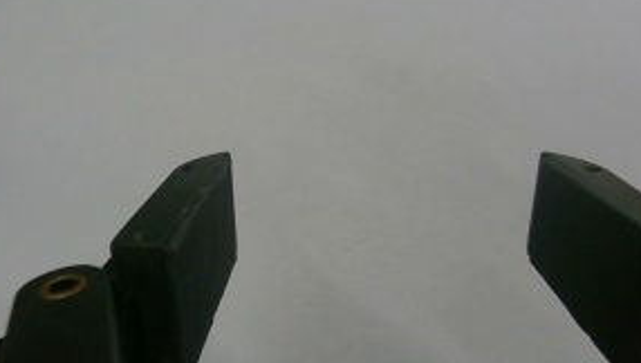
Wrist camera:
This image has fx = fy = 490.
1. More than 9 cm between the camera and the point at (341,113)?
yep
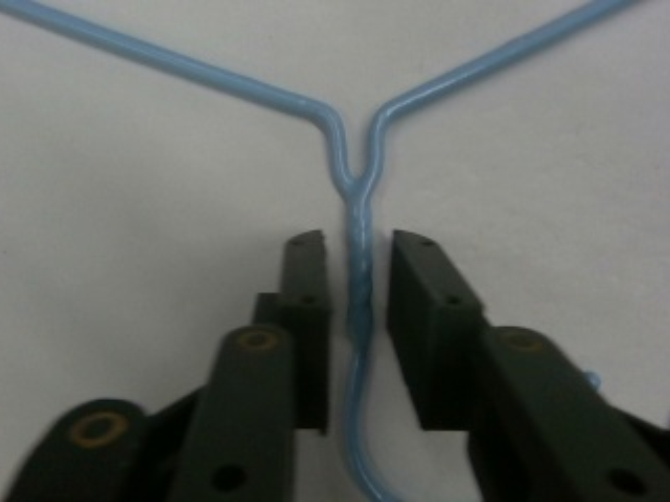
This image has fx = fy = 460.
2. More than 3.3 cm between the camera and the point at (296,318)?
yep
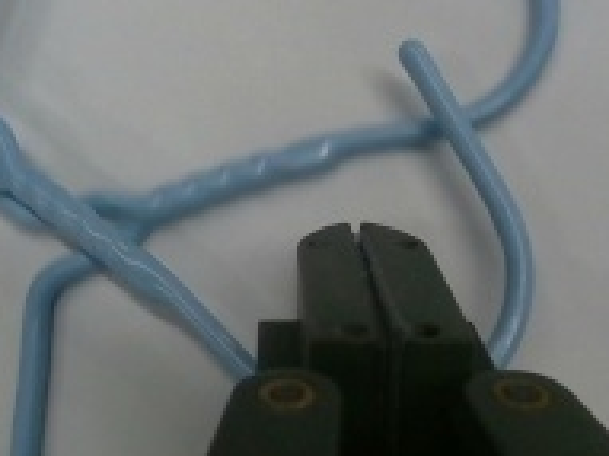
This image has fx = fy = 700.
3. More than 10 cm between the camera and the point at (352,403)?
nope
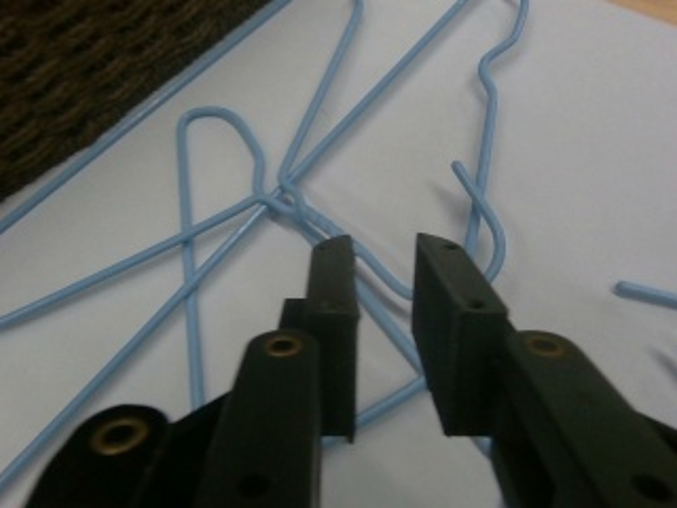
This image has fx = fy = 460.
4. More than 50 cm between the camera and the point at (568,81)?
nope
